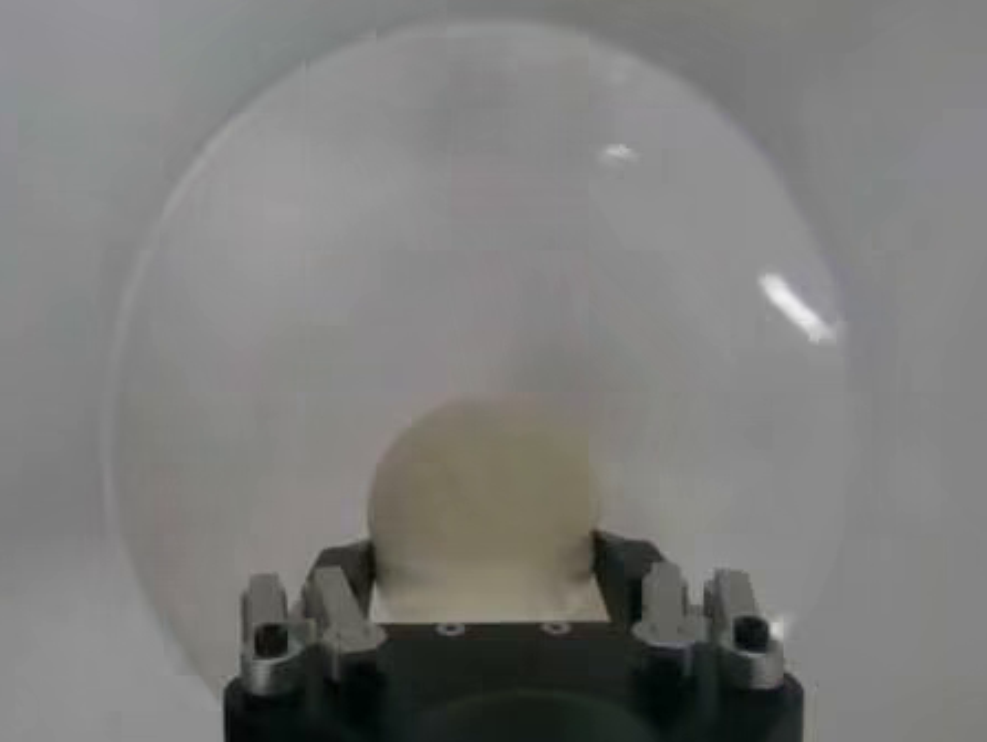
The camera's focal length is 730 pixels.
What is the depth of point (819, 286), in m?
0.321
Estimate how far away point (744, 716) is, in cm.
14.0
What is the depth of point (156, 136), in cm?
27.9
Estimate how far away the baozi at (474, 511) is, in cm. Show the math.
Actual size ≈ 7.1 cm
Edges: (367, 516), (597, 507)
Apparent size = √((597 - 367)² + (516 - 507)²) = 230 px
Depth = focal length · actual size / apparent size = 730 · 7.1 / 230 = 22.5 cm
